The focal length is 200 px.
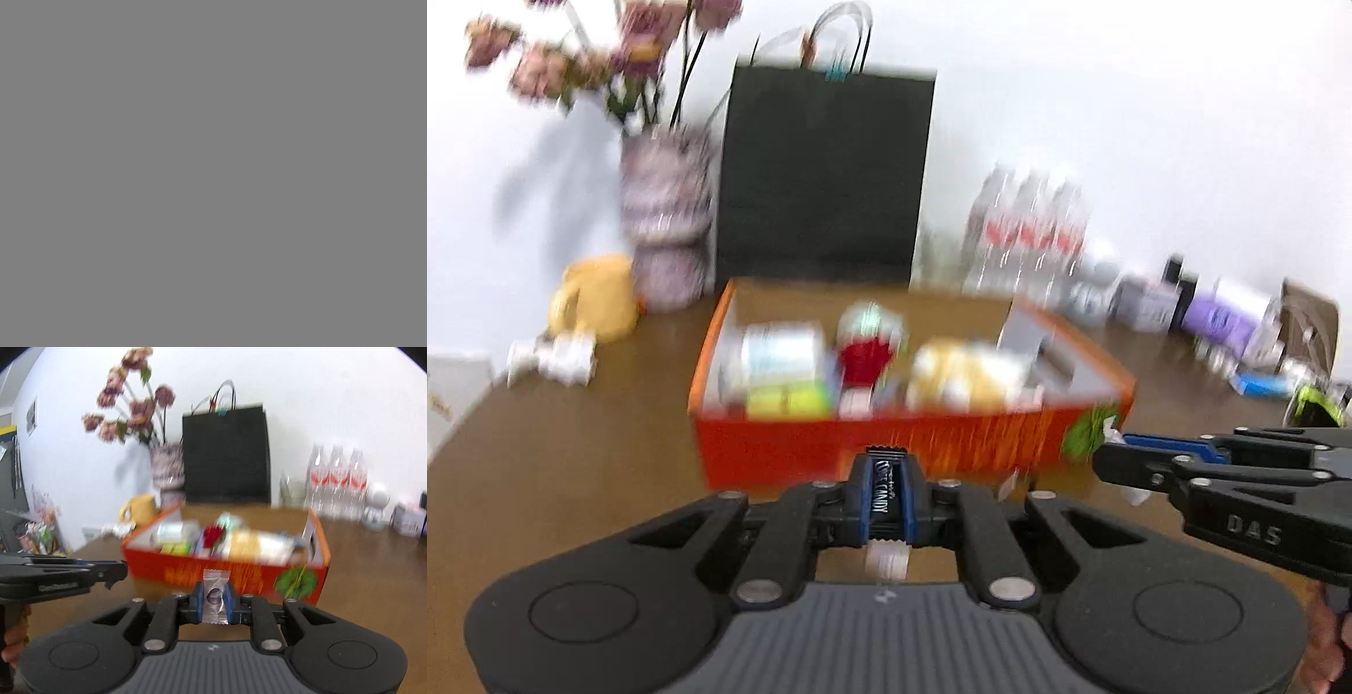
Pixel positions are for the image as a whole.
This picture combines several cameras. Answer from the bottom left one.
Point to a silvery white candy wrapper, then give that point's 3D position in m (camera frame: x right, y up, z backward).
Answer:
[215, 596], at (0.001, -0.037, -0.124)

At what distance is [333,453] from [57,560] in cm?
66.7

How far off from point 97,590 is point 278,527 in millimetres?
415

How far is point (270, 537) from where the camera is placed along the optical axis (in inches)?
13.74

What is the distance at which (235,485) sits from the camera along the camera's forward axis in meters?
0.55

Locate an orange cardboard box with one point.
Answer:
[229,574]

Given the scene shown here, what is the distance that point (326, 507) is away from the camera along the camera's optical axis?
0.54 metres

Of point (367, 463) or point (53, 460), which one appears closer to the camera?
point (367, 463)

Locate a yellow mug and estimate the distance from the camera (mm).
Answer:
[141,508], 597 mm

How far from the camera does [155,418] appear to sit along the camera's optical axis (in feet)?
2.11

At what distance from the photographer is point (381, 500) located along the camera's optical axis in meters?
0.42

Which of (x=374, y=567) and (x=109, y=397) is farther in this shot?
(x=109, y=397)

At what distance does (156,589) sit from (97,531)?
3.380 ft

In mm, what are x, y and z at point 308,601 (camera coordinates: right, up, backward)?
(133, -89, -251)

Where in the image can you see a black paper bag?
(227,453)

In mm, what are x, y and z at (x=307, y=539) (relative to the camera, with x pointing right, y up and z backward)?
(198, 0, -392)

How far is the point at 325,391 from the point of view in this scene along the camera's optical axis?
402mm

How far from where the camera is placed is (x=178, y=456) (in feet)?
1.97

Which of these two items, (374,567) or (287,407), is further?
(287,407)

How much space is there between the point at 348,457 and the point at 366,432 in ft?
0.37

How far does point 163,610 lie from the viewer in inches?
3.11
